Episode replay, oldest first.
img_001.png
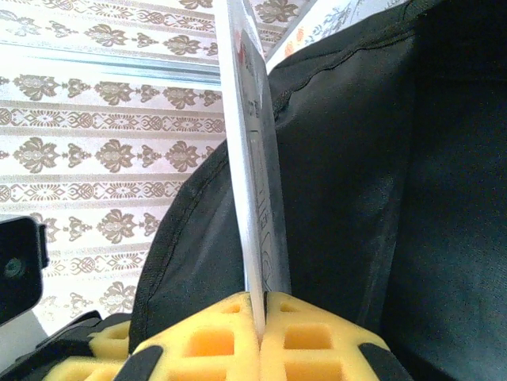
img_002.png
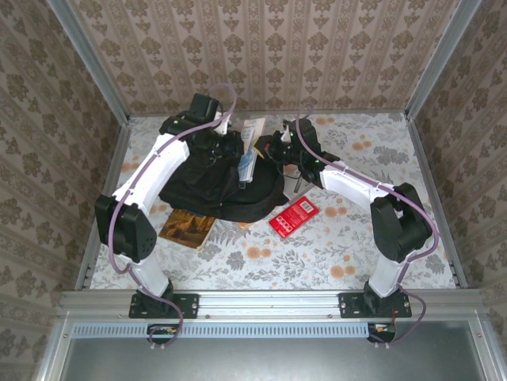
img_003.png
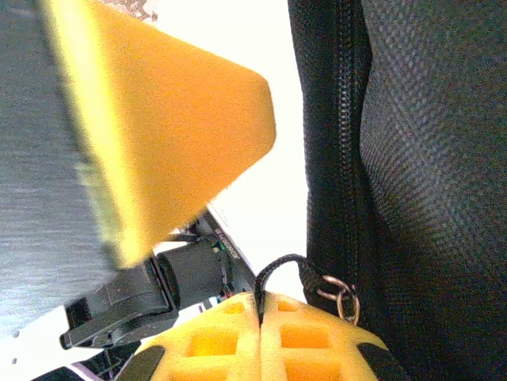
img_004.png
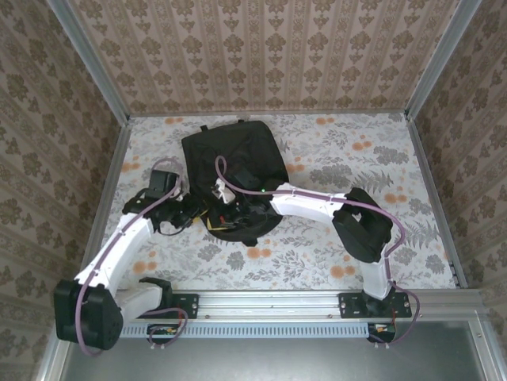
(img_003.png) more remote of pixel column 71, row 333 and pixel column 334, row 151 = pixel column 71, row 333
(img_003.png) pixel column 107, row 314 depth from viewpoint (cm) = 24.1
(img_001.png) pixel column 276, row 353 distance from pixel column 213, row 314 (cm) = 2.2
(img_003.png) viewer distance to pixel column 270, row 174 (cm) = 25.4
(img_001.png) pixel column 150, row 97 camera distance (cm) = 65.9
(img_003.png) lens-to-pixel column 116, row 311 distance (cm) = 24.2
